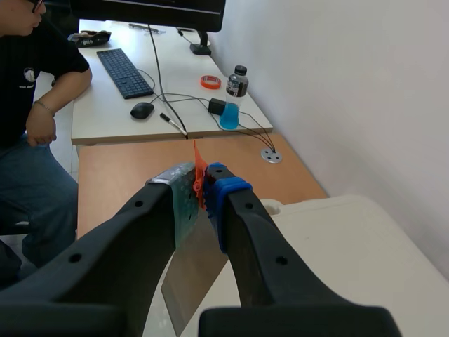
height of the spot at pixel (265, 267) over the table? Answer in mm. 303
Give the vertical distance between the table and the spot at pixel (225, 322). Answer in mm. 316
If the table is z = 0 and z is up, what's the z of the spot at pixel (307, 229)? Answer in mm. 0
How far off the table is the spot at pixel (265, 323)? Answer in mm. 317
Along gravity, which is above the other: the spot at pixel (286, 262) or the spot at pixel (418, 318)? spot at pixel (286, 262)
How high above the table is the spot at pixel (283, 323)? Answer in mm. 317
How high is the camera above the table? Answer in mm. 360
